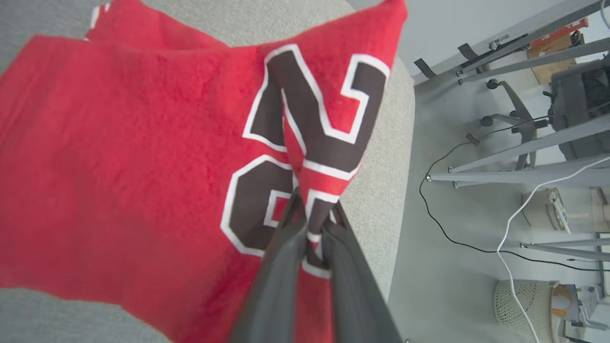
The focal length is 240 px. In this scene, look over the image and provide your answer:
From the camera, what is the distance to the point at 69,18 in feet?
0.474

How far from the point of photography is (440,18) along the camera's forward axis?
43.1cm

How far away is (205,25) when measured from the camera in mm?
198

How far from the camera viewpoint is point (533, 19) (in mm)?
380

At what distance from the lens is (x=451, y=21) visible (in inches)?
16.95

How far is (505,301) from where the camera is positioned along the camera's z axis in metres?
1.180

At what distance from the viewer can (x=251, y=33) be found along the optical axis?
0.222 m

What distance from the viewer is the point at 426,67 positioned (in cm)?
55.5

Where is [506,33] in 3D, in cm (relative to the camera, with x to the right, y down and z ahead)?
(37.6, -25.3, 41.5)

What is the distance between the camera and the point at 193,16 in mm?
193

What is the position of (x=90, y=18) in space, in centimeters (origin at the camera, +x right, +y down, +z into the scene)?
(-14.5, -10.3, 15.1)
